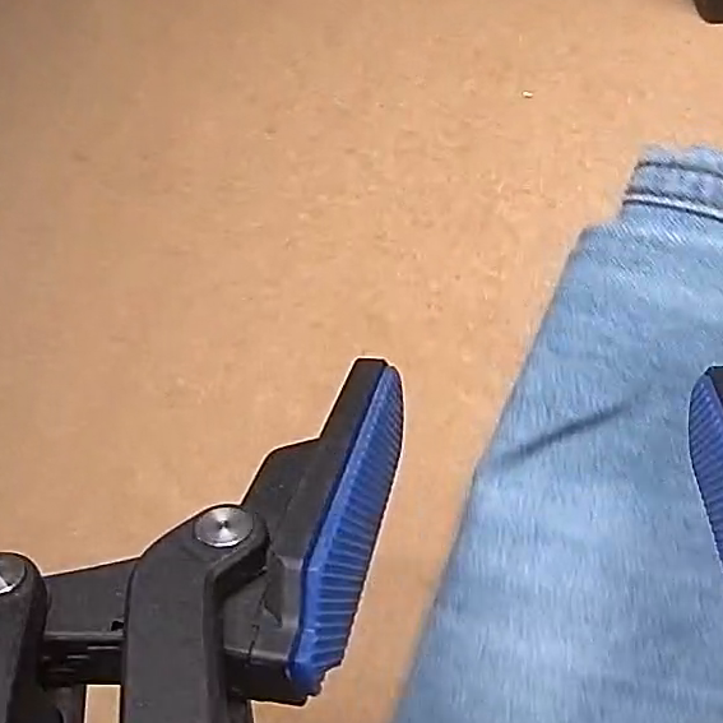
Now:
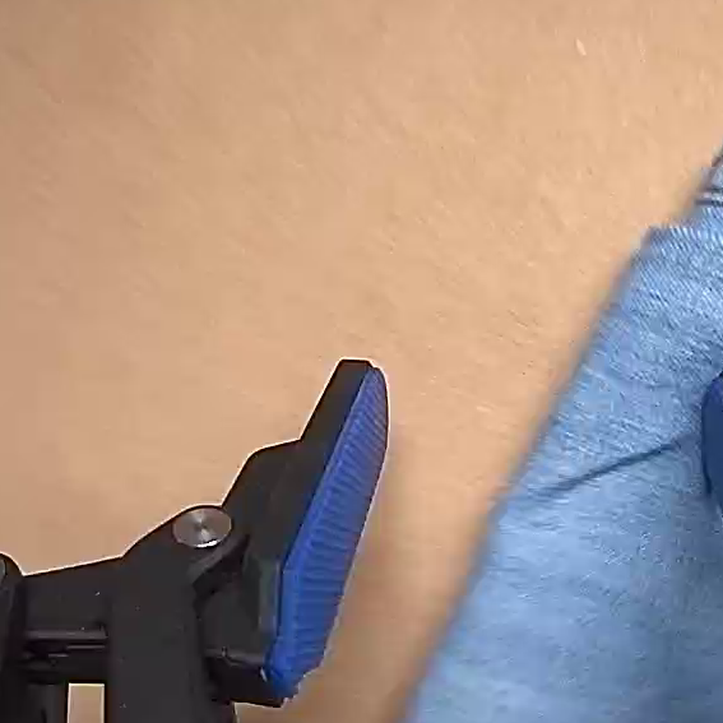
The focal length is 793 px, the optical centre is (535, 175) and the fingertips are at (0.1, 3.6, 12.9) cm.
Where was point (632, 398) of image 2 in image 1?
[569, 369]
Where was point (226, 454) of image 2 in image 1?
[256, 457]
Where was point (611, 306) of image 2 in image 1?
[554, 297]
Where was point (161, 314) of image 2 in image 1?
[208, 350]
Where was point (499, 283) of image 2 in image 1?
[472, 294]
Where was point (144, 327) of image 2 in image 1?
[195, 362]
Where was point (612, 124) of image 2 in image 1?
[556, 151]
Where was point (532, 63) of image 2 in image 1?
[487, 111]
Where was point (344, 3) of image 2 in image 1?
[334, 83]
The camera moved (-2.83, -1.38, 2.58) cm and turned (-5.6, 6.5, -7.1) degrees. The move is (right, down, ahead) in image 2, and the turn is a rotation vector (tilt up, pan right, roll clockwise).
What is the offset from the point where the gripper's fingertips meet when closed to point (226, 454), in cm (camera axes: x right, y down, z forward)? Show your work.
Same point in image 1: (256, 457)
Lens distortion: large, but it mostly cancels out here
Corrected for the turn = (256, 457) rotated by (5.6, -6.5, 7.1) degrees = (131, 342)
Parallax in y = 342 - 454 = -112 px
Pixels from centre = 342 - 175 = 167 px
Depth = (focal length · move down - pixels from centre · move ahead) / parallax = (793 · (-1.38) - 167 · 2.58) / (-112) = (-1094.34 - 430.86) / (-112) = -1525.2 / (-112) = 13.6 cm
Right of the camera ≈ -5.9 cm
Down from the camera ≈ 5.3 cm
From the fingertips = (right, down, depth) - fingertips = (-5.9, 5.3, 13.6) - (0.1, 3.6, 12.9) = (-6.0, 1.7, 0.7) cm
If I closed now, would that point be between the fingertips? no
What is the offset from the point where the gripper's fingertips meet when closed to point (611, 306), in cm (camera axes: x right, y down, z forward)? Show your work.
Same point in image 1: (554, 297)
Lens distortion: small
Corrected for the turn = (554, 297) rotated by (5.6, -6.5, 7.1) degrees = (454, 215)
Parallax in x = 454 - 611 = -157 px
Pixels from centre = 454 - 535 = -81 px
Depth = (focal length · move right - pixels from centre · move ahead) / parallax = (793 · (-2.83) - (-81) · 2.58) / (-157) = (-2244.19 - (-208.98)) / (-157) = -2035.21 / (-157) = 13.0 cm
Right of the camera = (x - centre x) · depth / focal length = (611 - 535) · 13.0 / 793 = 1.2 cm
Down from the camera = (y - centre y) · depth / focal length = (306 - 175) · 13.0 / 793 = 2.1 cm
From the fingertips = (right, down, depth) - fingertips = (1.2, 2.1, 13.0) - (0.1, 3.6, 12.9) = (1.1, -1.5, 0.1) cm
If I closed now, would that point be between the fingertips? maybe
